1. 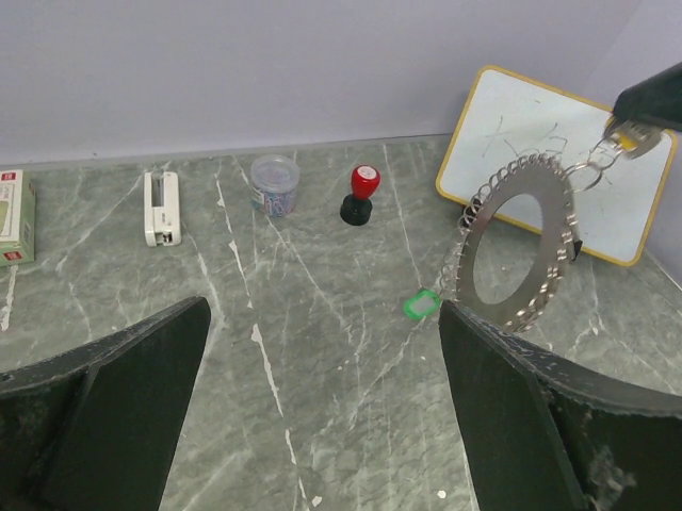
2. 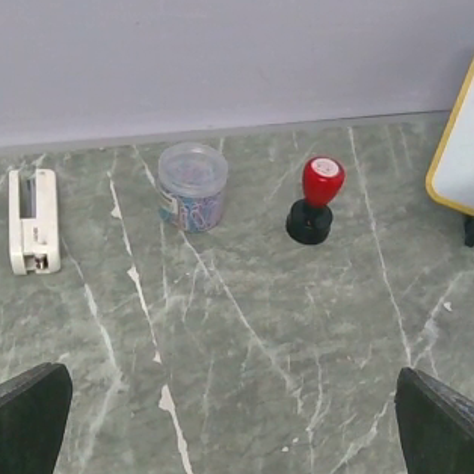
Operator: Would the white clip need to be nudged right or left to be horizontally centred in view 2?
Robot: right
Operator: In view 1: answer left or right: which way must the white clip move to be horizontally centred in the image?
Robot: right
